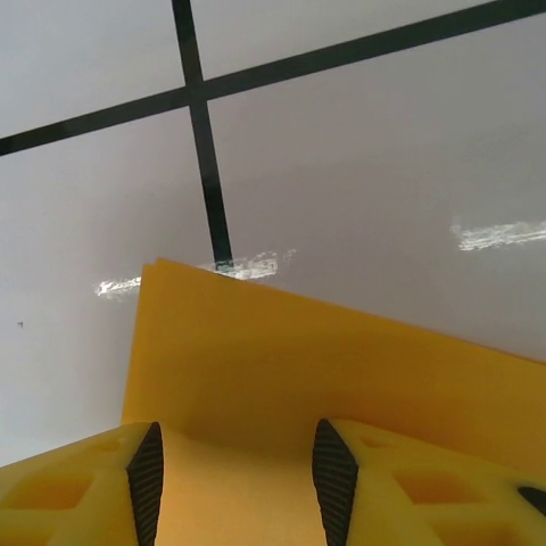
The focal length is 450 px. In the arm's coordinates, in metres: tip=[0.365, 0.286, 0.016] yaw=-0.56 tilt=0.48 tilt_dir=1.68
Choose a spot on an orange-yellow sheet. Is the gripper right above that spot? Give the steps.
Orange-yellow sheet: pixel (322, 364)
Going straight down, the gripper lands at: (246, 434)
Offset right in the image: about 0.016 m
Offset up in the image: about 0.016 m
Image right, in the arm's axes = (cos(yaw), sin(yaw)) = (cos(-0.56), sin(-0.56)) = (0.847, -0.531)
Image up, in the arm's axes = (-sin(yaw), cos(yaw)) = (0.531, 0.847)
Move = offset right * image right + offset up * image up = 0.016 * (0.847, -0.531) + 0.016 * (0.531, 0.847) = (0.022, 0.005) m
Goal = tip + move = (0.365, 0.286) + (0.022, 0.005) = (0.387, 0.291) m
Length of the move = sqrt(0.022^2 + 0.005^2) = 0.023 m
Lined up (within 0.02 m)? 0.023 >= 0.02, so no
